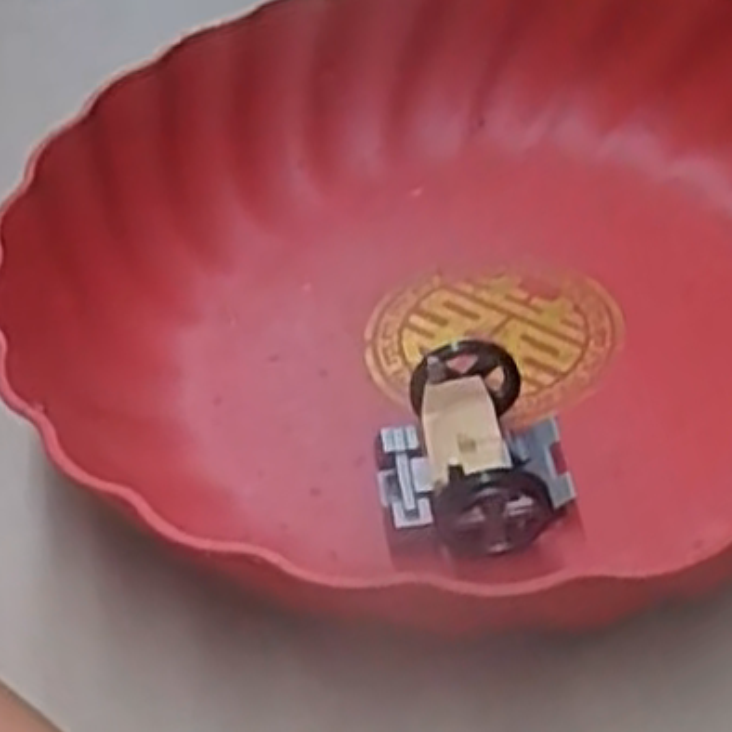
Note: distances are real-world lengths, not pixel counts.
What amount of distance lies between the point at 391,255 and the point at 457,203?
34mm

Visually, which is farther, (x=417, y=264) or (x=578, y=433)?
(x=417, y=264)

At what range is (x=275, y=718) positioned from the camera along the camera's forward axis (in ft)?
0.898

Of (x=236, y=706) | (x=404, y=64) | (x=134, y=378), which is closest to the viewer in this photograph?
(x=236, y=706)

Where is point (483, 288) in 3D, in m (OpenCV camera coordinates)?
(0.034, -0.022, 0.372)

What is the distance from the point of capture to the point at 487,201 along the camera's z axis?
0.416m

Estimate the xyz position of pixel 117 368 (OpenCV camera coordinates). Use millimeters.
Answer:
(-65, 1, 346)

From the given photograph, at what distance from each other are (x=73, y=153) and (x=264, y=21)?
0.078m

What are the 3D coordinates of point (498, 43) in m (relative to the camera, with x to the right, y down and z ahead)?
(0.043, -0.104, 0.427)

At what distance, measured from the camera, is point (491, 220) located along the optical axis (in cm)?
41.2

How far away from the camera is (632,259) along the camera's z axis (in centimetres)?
39.2

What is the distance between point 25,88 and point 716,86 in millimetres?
361

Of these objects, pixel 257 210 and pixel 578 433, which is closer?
pixel 578 433

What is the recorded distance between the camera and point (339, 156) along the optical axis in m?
0.421

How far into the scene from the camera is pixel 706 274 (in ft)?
1.227

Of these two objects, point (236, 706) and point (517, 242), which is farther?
point (517, 242)

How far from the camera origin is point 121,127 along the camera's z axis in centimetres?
38.8

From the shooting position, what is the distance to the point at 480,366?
0.321 metres

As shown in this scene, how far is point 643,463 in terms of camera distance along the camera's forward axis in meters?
0.317

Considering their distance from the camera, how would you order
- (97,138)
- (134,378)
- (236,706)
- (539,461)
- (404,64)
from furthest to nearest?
(404,64), (97,138), (134,378), (539,461), (236,706)

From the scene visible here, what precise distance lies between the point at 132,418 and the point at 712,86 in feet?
0.677

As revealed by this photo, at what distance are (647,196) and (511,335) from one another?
0.270ft

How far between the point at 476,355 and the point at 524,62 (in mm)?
144
